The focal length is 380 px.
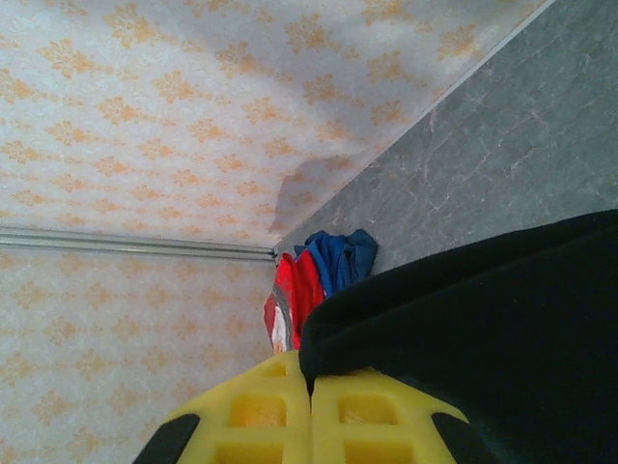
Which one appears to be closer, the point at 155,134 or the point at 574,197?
the point at 574,197

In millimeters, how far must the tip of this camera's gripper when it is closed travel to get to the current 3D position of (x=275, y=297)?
703

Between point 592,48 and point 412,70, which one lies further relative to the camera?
point 412,70

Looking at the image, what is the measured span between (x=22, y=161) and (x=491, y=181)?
692mm

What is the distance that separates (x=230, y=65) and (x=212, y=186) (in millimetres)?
295

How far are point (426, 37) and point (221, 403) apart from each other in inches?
20.30

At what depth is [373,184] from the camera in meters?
0.67

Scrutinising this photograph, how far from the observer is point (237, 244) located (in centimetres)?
99.6

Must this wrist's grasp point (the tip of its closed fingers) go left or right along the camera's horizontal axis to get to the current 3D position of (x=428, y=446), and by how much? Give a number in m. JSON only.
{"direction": "right", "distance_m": 0.017}

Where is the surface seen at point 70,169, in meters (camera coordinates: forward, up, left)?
(0.624, 0.099, 0.405)

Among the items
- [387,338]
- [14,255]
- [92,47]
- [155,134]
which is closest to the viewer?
[387,338]

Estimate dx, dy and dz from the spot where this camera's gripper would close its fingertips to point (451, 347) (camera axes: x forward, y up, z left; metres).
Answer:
(0.009, 0.003, -0.037)

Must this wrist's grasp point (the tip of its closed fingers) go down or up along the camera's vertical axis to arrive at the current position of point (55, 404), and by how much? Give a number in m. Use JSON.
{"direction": "down", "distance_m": 0.295}

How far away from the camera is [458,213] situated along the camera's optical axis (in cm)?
50.2

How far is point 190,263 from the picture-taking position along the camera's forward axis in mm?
949

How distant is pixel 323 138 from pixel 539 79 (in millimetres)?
321

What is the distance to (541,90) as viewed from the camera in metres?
0.42

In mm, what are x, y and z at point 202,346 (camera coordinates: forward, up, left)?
(879, -275, 259)

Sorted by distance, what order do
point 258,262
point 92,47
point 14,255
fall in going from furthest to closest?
1. point 258,262
2. point 14,255
3. point 92,47

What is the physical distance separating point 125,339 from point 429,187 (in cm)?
69.5

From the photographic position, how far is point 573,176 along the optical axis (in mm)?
384

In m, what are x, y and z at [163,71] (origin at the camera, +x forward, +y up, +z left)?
(0.473, 0.199, 0.188)

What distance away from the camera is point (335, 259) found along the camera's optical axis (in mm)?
670

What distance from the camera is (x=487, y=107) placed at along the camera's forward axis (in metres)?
0.48

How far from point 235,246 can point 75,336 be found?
40.3 cm

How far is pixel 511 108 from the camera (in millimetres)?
449

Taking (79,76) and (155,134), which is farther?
(155,134)
